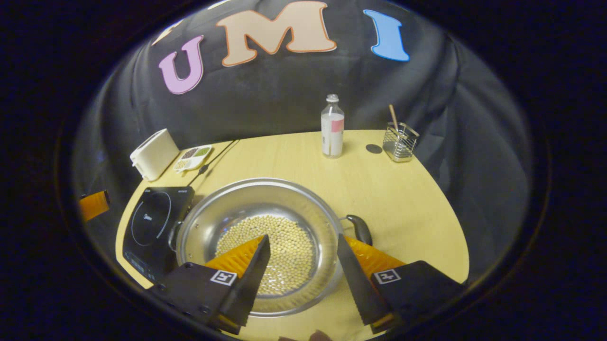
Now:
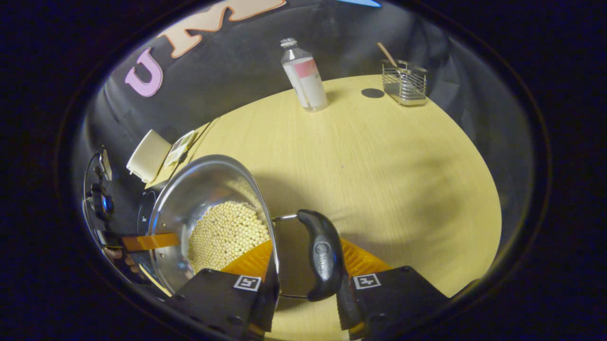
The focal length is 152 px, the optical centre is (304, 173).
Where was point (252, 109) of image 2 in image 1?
[274, 142]
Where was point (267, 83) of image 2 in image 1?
[291, 121]
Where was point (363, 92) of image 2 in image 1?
[367, 147]
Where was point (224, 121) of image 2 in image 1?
[245, 145]
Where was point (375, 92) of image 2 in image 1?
[376, 148]
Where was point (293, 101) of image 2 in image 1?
[313, 144]
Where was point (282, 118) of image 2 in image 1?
[305, 158]
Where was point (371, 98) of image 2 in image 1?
[372, 153]
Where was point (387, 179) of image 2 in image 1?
[380, 211]
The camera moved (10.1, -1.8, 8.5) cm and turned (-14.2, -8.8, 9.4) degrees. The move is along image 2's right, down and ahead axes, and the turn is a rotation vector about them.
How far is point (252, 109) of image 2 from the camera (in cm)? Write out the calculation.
Match in image 1: (274, 142)
Lens distortion: too large to triangulate
Depth by eye ≈ 40.8 cm
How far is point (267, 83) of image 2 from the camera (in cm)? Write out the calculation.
Match in image 1: (291, 121)
Lens distortion: too large to triangulate
Depth by eye ≈ 38.1 cm
